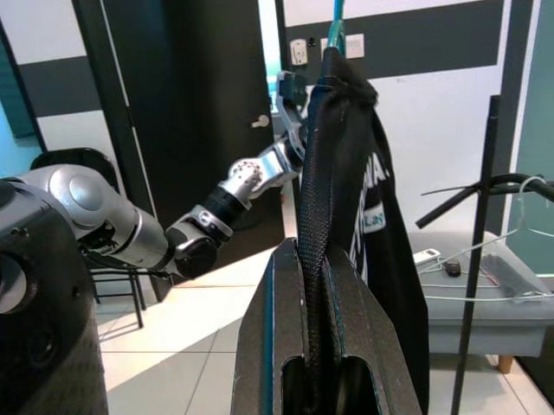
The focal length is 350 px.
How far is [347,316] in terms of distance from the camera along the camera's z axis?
0.230 ft

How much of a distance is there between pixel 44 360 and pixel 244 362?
24.7cm

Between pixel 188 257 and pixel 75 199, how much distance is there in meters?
0.174

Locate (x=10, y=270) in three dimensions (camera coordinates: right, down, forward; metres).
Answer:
(-0.173, 0.045, 0.227)

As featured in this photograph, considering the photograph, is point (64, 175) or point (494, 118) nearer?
point (64, 175)

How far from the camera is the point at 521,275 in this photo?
1104 mm

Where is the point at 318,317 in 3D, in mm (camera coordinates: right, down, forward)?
(9, 26, 78)

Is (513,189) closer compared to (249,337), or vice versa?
(249,337)

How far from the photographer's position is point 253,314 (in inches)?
2.88

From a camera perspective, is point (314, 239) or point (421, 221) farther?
point (421, 221)

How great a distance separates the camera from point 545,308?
3.182 ft

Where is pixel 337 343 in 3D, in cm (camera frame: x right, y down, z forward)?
(1.2, 2.8, 6.8)

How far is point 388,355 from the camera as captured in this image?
6.5 centimetres

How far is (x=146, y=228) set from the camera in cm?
40.6

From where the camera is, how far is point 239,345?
7.0 cm

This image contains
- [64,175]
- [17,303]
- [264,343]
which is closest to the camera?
[264,343]

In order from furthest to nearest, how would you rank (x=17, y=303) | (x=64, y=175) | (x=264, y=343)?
(x=64, y=175) > (x=17, y=303) > (x=264, y=343)

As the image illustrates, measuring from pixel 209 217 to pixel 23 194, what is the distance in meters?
0.235

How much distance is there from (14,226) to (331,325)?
25.0 centimetres

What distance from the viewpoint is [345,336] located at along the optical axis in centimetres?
6.7

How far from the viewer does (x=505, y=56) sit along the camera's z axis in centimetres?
113.8
